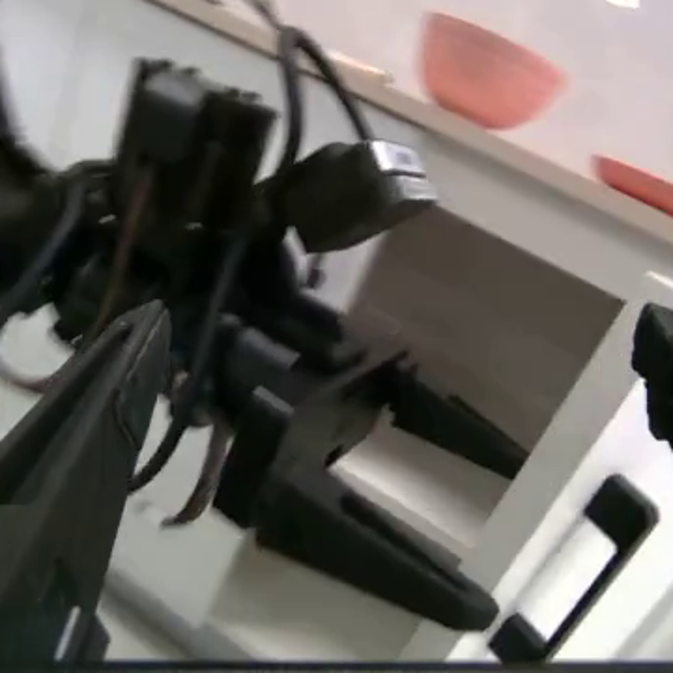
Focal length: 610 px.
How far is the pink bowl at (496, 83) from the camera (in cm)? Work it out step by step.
Real size ≈ 12.3 cm
Edge pixels: (423, 49), (545, 106)
Size in pixels = √((545 - 423)² + (106 - 49)²) = 135 px
Distance from the camera = focal length × real size / size in pixels = 610 × 12.3 / 135 = 55.6 cm
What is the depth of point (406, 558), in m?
0.192
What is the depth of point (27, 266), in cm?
24.7
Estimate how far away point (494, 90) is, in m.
0.532
